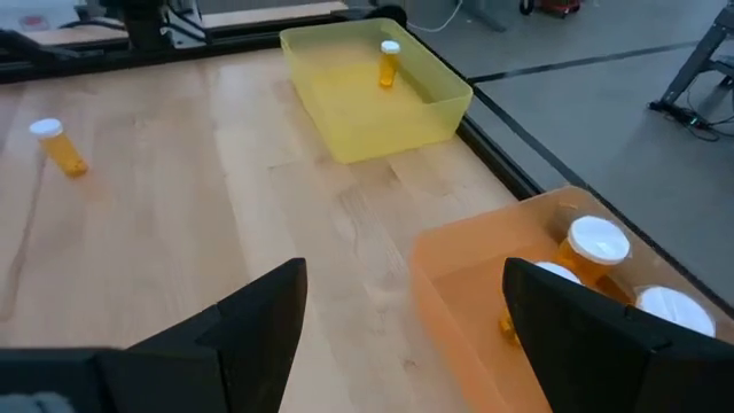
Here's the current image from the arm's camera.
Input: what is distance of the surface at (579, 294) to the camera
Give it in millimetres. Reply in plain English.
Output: That's 79 mm.
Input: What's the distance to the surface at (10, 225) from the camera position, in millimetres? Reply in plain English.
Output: 363 mm.
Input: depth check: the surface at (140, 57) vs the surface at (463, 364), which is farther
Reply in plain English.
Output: The surface at (140, 57) is the farther one.
